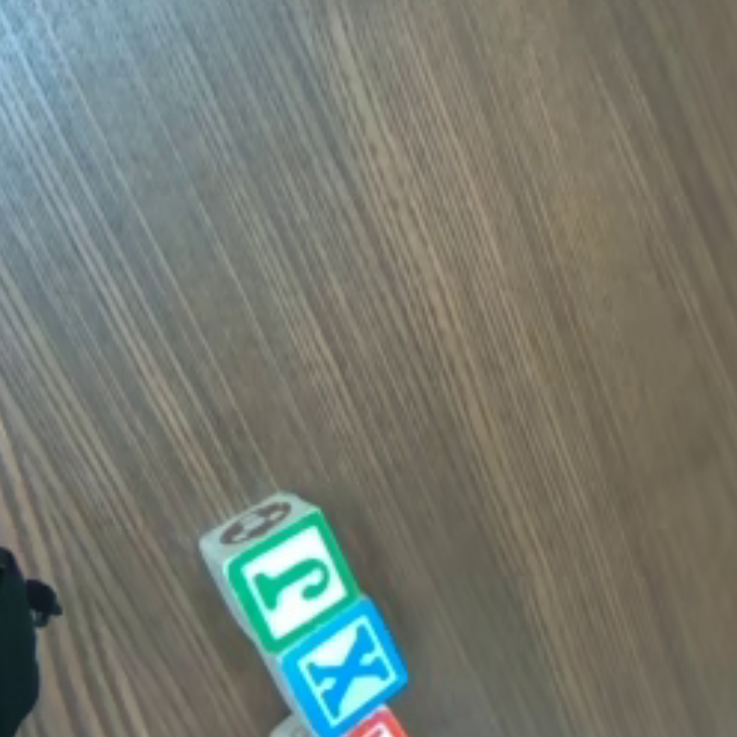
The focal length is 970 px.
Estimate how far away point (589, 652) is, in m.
0.342
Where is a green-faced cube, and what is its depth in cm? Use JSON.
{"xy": [274, 557], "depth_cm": 25.8}
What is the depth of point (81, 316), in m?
0.264
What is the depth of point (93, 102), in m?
0.269
